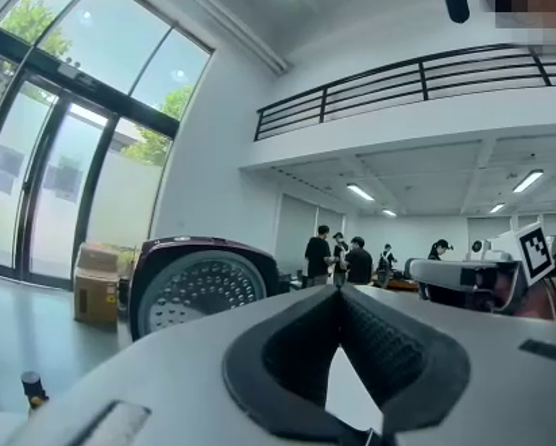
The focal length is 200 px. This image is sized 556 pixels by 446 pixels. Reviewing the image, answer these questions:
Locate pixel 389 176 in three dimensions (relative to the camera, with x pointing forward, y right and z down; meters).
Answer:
(3.155, 1.942, -0.790)

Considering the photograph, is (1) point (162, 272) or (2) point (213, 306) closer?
(1) point (162, 272)

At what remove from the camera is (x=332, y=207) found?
5874 millimetres

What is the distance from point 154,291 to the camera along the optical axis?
297 millimetres

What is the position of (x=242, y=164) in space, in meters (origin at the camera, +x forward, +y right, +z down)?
(3.696, -0.678, -1.050)

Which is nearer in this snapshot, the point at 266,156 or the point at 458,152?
the point at 458,152

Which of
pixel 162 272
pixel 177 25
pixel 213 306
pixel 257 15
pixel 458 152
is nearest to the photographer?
pixel 162 272

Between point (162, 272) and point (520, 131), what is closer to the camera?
point (162, 272)

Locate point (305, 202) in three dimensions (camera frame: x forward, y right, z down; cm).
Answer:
(522.8, 70.0, -53.1)

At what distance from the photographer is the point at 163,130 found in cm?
298.4

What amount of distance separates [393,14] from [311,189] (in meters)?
4.293

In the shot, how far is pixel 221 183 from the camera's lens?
3.552m

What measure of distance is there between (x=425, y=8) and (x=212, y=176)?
4.642 m

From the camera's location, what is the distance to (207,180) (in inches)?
132.96

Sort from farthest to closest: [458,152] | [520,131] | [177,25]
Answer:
[177,25], [458,152], [520,131]

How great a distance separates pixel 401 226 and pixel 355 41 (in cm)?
530.3

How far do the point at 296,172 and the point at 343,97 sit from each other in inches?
77.20

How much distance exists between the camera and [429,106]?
5.086 feet

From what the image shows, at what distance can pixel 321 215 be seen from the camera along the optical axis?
5791 millimetres

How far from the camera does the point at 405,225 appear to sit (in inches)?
218.95

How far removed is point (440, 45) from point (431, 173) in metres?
2.079

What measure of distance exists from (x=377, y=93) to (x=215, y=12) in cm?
327.1

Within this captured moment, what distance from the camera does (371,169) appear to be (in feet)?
10.856
